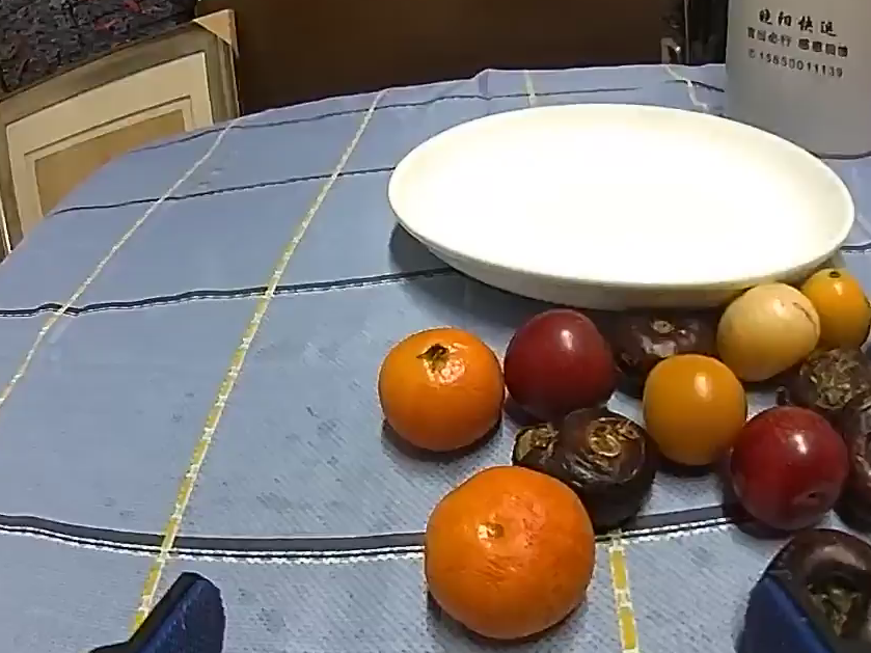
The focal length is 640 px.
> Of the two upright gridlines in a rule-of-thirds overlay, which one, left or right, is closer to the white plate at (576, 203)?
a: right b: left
a: right
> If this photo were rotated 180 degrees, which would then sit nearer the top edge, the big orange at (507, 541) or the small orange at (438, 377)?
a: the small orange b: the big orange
b: the big orange
